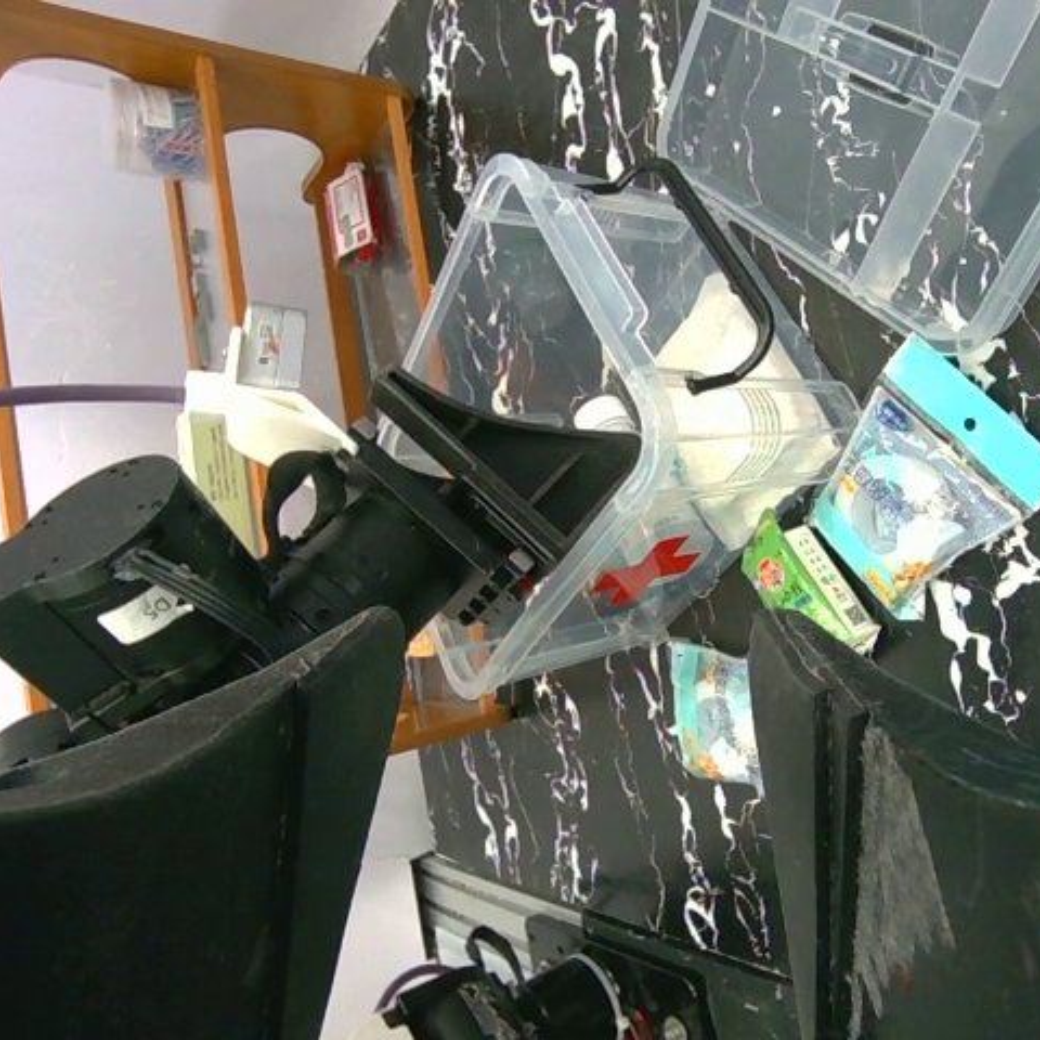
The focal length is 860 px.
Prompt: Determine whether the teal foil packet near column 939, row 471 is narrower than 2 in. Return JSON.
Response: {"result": false}

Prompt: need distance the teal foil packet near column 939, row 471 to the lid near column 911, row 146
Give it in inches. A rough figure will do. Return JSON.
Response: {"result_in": 5}

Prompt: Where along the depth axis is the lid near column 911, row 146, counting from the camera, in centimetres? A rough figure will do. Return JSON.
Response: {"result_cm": 33}

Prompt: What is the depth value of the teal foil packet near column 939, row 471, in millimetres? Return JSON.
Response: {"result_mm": 322}

